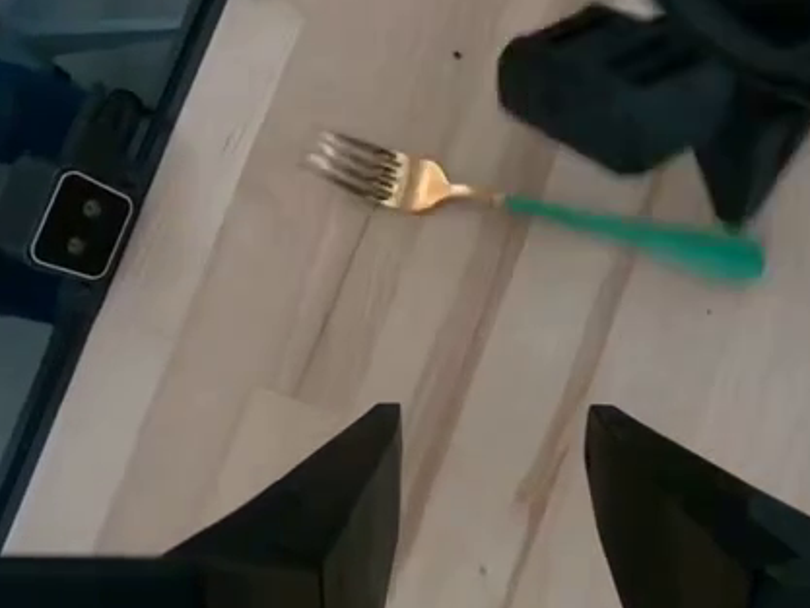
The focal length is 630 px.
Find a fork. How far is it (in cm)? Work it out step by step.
Position in the image: (393, 179)
Endpoints: (310, 156), (761, 272)
Span in pixels = √((761 − 310)² + (272 − 156)²) = 466 px
Actual span ≈ 20.9 cm
Depth = focal length × actual span ÷ span in pixels = 630 × 20.9 ÷ 466 = 28.3 cm
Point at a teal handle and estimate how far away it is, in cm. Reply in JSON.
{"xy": [721, 257], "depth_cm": 26.4}
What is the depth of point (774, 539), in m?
0.063
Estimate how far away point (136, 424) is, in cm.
29.9
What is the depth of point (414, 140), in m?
0.294
